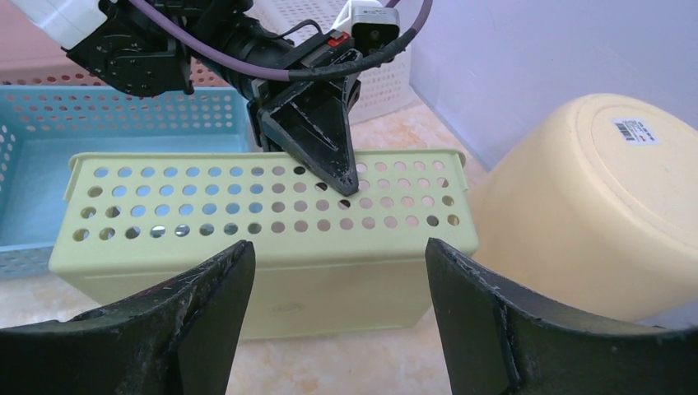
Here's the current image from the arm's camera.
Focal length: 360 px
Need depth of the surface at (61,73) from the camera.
0.457 m.
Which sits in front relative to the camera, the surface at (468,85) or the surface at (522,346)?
The surface at (522,346).
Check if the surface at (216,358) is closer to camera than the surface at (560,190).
Yes.
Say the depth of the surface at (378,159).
0.269 m.
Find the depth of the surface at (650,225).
0.263 m.
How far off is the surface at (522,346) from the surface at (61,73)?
0.595 m.
